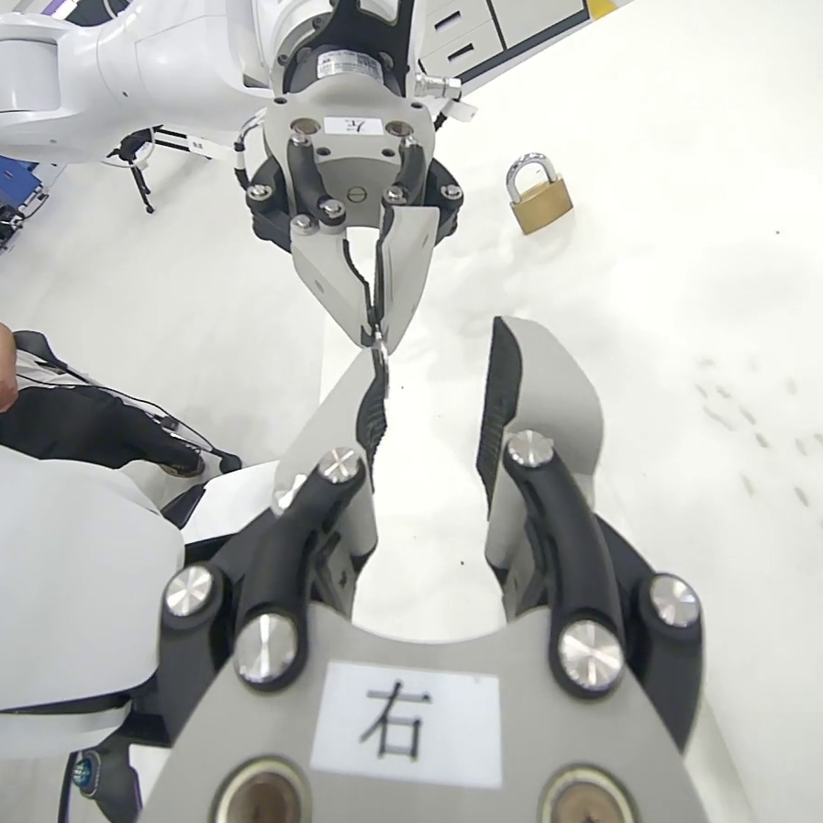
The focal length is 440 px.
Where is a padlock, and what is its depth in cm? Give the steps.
Pixel: (541, 204)
Edge pixels: (511, 202), (560, 178)
Span in the image = √((560 - 511)² + (202 - 178)²) = 55 px
Real span ≈ 4.1 cm
Depth = focal length × real span / span in the image = 440 × 4.1 / 55 = 32.8 cm
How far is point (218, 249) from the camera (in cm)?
263.6
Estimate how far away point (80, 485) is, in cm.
37.2
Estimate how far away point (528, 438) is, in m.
0.089
